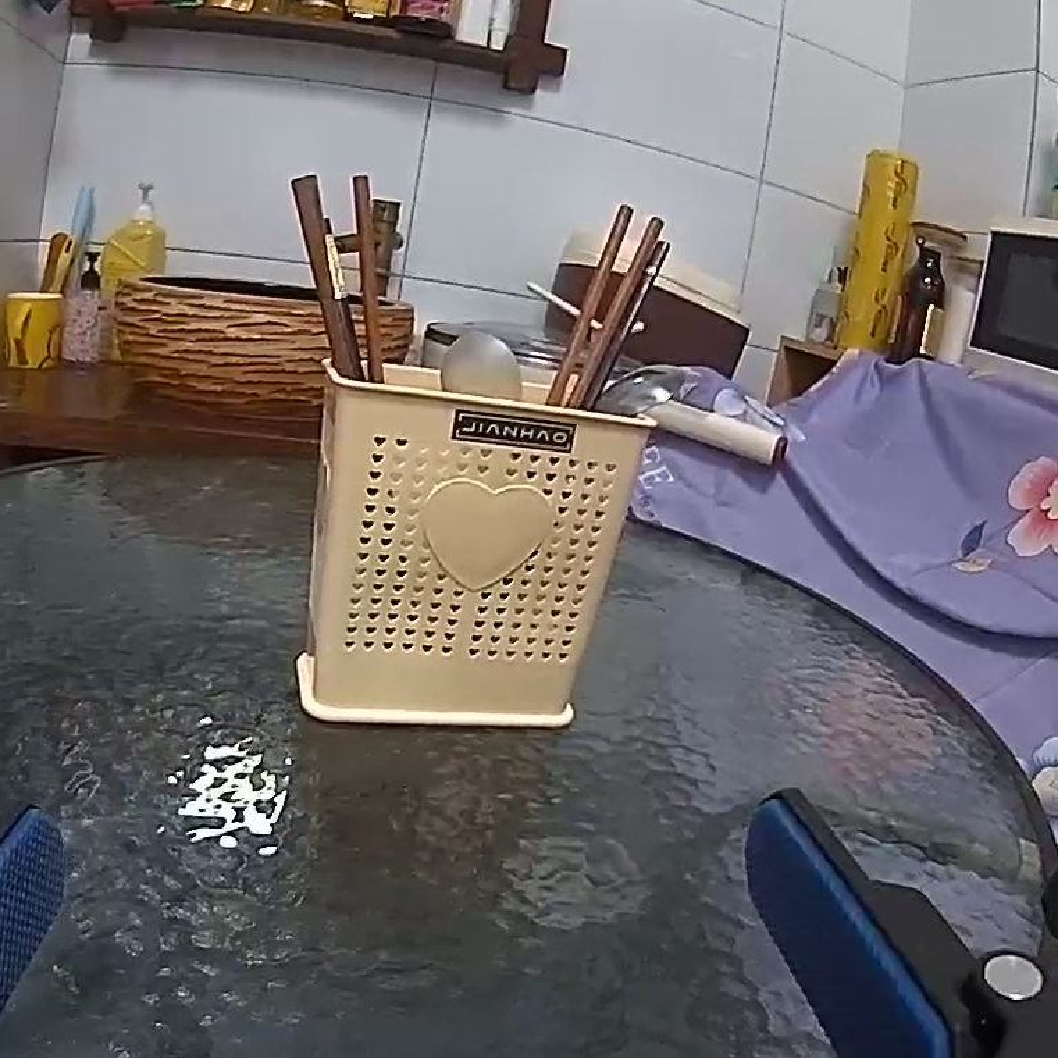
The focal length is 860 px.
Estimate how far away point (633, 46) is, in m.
1.20
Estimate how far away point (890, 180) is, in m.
1.13
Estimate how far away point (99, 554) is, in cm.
53.2
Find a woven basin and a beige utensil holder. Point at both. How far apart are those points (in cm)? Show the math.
Woven basin: at (196, 339), depth ≈ 90.1 cm
Beige utensil holder: at (466, 522), depth ≈ 35.3 cm
Gap in the image plane ≈ 34.2 cm
Depth gap = 90.1 − 35.3 = 54.8 cm
Straight-line distance = √(gap in the image plane² + depth gap²) = √(34.2² + 54.8²) = 64.6 cm
